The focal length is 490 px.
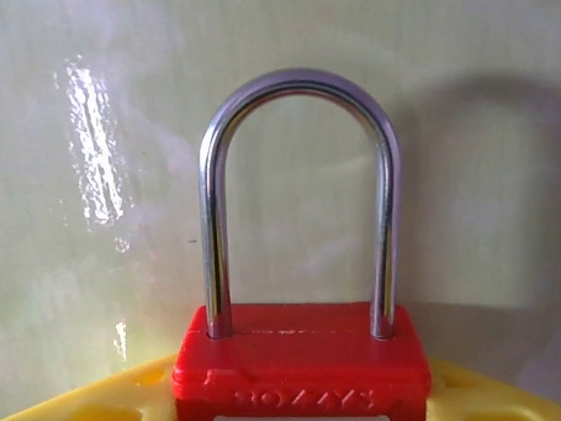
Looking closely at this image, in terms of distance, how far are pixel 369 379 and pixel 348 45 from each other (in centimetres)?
5.0

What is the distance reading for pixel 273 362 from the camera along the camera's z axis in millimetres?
71

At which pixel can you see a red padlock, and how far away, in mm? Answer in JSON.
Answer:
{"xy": [303, 400], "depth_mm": 69}

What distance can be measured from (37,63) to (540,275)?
0.092m

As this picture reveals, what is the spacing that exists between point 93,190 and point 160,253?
0.016 metres

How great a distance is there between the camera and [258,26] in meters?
0.073

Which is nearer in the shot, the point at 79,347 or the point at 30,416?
the point at 30,416

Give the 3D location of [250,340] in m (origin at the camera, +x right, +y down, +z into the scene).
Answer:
(-0.005, 0.020, 0.077)

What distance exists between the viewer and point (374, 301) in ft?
0.249

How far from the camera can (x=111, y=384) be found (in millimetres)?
76

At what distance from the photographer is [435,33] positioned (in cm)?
7.3

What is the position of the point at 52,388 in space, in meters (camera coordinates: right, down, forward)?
(-0.044, 0.034, 0.094)

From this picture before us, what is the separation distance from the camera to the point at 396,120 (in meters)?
0.077

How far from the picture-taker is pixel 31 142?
3.14 inches

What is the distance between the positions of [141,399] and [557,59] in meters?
0.082

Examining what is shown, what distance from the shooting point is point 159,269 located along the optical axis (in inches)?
3.40
